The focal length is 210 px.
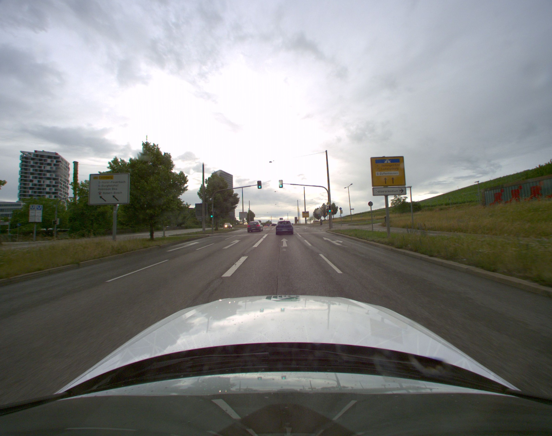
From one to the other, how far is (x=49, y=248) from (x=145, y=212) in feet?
28.6

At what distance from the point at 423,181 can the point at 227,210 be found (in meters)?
28.3

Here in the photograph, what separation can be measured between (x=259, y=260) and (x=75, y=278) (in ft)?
18.6

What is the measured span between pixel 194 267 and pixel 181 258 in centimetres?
266

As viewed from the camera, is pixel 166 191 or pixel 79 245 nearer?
pixel 79 245

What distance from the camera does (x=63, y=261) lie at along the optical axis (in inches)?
319

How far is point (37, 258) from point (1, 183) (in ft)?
83.6

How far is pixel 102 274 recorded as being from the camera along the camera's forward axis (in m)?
6.70

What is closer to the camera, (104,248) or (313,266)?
(313,266)

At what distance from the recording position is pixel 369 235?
1370 cm

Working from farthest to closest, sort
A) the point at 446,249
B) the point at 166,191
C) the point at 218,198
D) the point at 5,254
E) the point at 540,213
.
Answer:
the point at 218,198, the point at 166,191, the point at 540,213, the point at 5,254, the point at 446,249

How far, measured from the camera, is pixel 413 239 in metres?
8.73

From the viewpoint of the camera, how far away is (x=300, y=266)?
21.8ft

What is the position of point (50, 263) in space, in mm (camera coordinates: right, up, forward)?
(-8638, -1724, 7772)

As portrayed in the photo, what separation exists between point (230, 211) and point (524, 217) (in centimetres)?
3230

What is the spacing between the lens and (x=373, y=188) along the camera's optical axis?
11.9m

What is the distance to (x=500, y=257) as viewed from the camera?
542 centimetres

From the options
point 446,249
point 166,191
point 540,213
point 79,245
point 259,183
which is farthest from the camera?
point 259,183

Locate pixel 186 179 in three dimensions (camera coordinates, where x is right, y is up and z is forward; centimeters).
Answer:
(-817, 316, 1798)

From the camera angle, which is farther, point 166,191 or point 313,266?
point 166,191

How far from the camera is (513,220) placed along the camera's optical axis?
12.4m

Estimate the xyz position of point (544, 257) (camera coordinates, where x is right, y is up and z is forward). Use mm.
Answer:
(6118, -935, 4777)

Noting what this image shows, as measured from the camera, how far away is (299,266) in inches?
261
